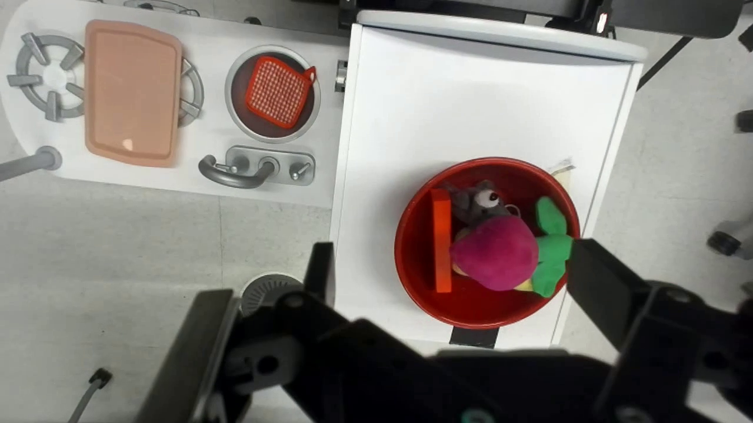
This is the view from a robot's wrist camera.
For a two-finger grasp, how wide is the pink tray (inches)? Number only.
6.1

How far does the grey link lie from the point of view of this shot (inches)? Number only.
4.5

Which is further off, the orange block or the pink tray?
pink tray

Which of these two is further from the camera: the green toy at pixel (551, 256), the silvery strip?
green toy

